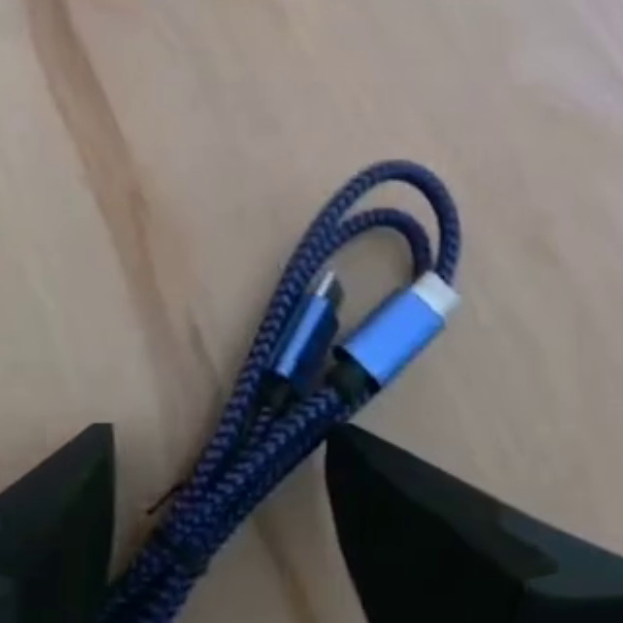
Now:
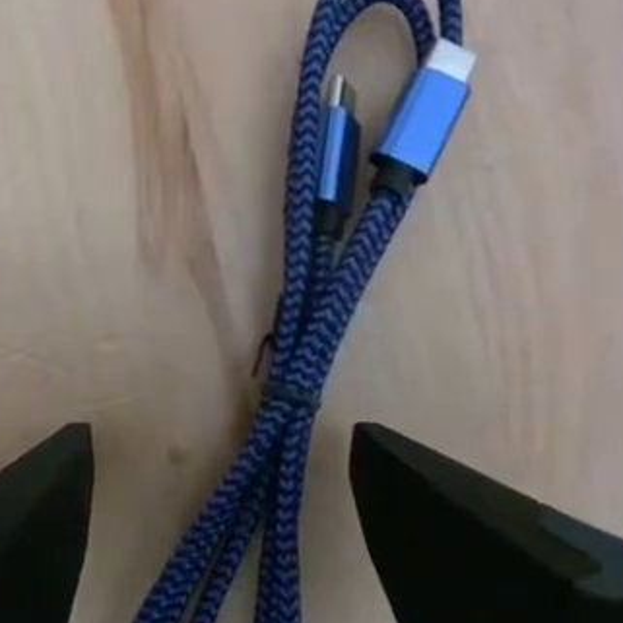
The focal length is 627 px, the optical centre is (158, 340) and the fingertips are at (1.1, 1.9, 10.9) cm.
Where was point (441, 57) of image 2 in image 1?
[427, 283]
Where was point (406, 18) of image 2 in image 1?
[407, 239]
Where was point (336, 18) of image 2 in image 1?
[328, 237]
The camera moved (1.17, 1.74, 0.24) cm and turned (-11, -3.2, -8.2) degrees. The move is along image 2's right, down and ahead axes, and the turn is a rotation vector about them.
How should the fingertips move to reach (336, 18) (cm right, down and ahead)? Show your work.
Same point in image 1: (328, 237)
Lens distortion: small
With the camera's turn undone = (328, 237) rotated by (11, 3.2, 8.2) degrees = (398, 135)
Shift in y = 135 - 18 = 117 px
Pixels from centre = 135 - 340 = -205 px
Depth = (focal length × move down - pixels from centre × move ahead) / shift = (627 × 1.74 - (-205) × 0.24) / 117 = (1090.98 - (-49.2)) / 117 = 1140.18 / 117 = 9.7 cm
Right of the camera = (x - centre x) × depth / focal length = (336 - 158) × 9.7 / 627 = 2.8 cm
Down from the camera = (y - centre y) × depth / focal length = (18 - 340) × 9.7 / 627 = -5.0 cm
From the fingertips = (right, down, depth) - fingertips = (2.8, -5.0, 9.7) - (1.1, 1.9, 10.9) = (1.7, -6.9, -1.2) cm
Is that point where the fingertips would close? no
